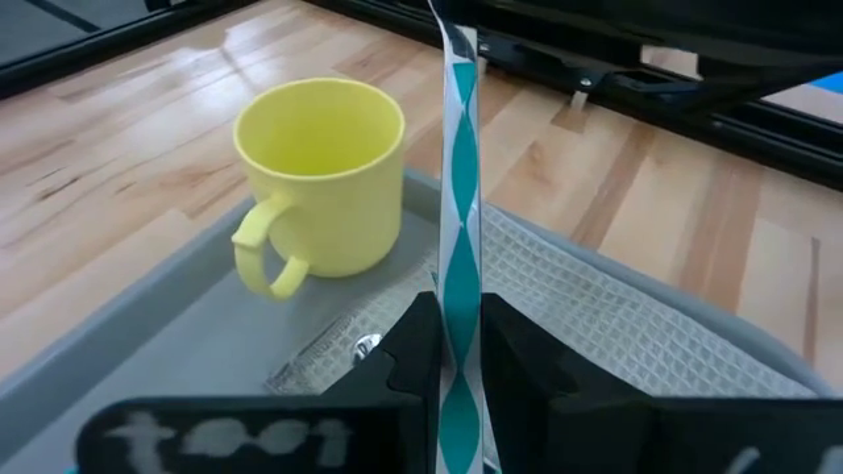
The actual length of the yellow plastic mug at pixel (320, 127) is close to 10.8 cm.
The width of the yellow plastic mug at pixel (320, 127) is 7.3 cm.
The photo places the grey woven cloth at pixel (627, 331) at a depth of 22.3 cm.
